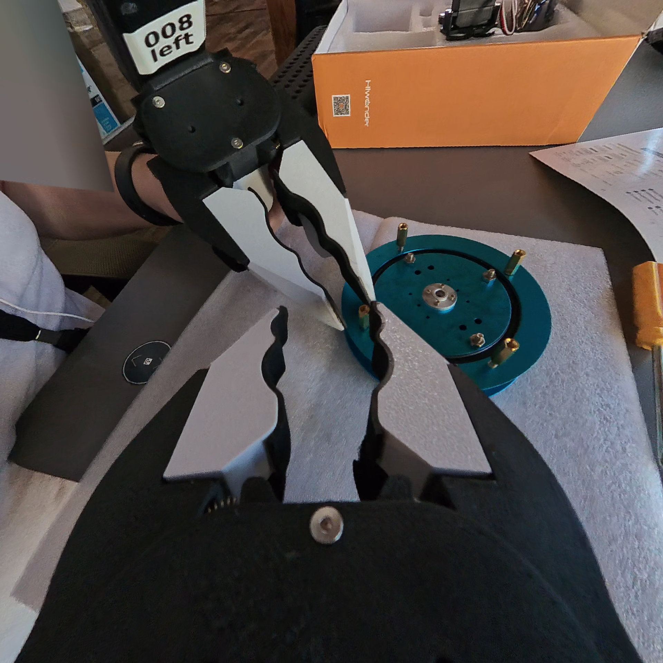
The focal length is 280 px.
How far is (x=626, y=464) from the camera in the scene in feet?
0.449

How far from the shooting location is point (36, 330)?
18.7 cm

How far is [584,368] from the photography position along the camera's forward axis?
16.5cm

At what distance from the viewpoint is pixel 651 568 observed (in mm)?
116

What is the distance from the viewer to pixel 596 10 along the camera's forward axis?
11.59 inches

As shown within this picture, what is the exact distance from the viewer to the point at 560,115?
0.284 metres

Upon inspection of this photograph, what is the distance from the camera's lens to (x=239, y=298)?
21.5 cm

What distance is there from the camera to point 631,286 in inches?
7.77

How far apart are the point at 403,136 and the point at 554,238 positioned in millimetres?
200

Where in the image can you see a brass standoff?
(364, 316)

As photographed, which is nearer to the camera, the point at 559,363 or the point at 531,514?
the point at 531,514

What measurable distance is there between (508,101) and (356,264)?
27.8 cm

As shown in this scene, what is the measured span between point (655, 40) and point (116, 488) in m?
0.855

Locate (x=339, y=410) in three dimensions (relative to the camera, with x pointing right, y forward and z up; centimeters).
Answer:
(0.5, 16.2, -4.6)

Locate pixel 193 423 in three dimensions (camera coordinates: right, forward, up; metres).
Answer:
(-0.036, 0.073, -0.024)

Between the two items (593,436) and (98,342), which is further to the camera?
(98,342)

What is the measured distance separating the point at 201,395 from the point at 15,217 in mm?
245

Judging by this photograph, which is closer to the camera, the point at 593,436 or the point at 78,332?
the point at 593,436
